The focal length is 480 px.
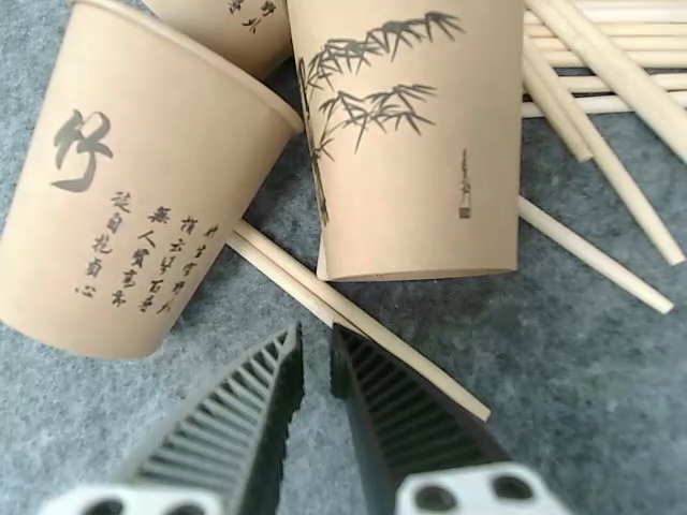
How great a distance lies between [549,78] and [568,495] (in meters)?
0.134

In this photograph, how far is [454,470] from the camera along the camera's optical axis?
80 mm

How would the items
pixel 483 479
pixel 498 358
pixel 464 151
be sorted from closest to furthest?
pixel 483 479 < pixel 464 151 < pixel 498 358

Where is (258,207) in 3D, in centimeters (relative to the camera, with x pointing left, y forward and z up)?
(3.2, 18.4, 2.0)

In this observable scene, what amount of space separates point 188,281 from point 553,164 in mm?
129

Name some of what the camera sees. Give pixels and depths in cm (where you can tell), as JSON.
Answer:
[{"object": "single chopstick", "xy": [354, 323]}, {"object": "bamboo cup", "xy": [414, 138], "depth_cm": 11.5}, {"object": "lettered cup", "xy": [139, 182], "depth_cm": 12.4}]

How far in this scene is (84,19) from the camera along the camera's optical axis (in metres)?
0.121

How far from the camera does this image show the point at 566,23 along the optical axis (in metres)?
0.174

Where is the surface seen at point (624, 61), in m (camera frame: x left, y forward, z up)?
(-0.096, 0.165, 0.067)

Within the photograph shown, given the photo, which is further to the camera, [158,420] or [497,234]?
[158,420]

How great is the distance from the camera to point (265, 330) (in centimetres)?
17.0

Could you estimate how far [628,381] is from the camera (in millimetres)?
147

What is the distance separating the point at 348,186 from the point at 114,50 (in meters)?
0.065

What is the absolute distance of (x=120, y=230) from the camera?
12.7 centimetres

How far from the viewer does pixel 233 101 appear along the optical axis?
0.411ft

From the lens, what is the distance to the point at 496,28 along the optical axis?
0.118 meters

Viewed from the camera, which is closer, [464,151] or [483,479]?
[483,479]

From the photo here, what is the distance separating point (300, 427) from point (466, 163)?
98 mm
